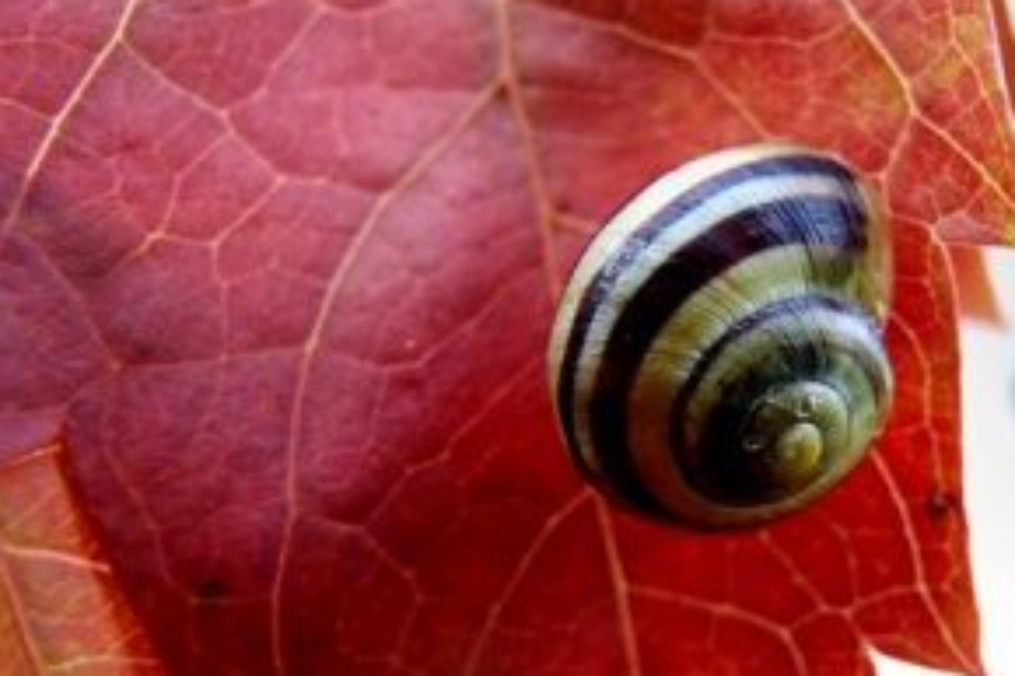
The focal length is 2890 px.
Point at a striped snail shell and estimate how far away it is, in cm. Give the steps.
Location: (729, 338)
Edge pixels: (645, 513), (817, 152)
Size in pixels = √((817 - 645)² + (513 - 152)²) = 400 px
True size ≈ 1.9 cm
Depth = focal length · true size / size in pixels = 2890 · 1.9 / 400 = 13.7 cm
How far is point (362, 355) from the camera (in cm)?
13.0
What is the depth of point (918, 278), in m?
0.13
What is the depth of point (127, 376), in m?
0.12
